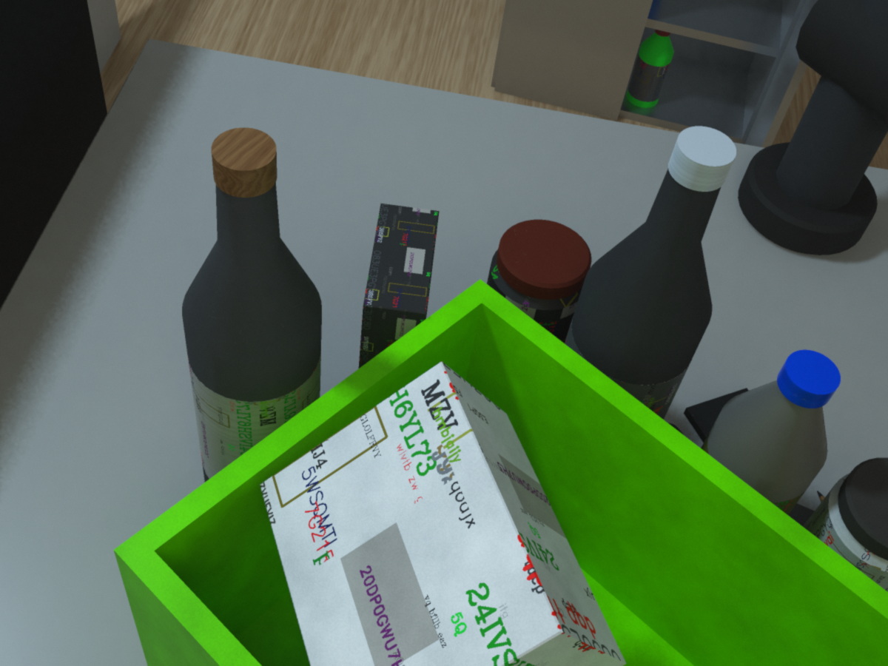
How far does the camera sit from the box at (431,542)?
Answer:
approximately 18.5 inches
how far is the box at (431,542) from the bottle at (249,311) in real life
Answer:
approximately 6.2 inches
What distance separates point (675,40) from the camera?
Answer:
approximately 87.6 inches
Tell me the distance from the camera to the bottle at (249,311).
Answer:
approximately 21.4 inches
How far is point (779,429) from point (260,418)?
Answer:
approximately 11.4 inches
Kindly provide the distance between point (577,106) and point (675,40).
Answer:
approximately 11.7 inches
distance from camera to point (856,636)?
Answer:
approximately 21.3 inches
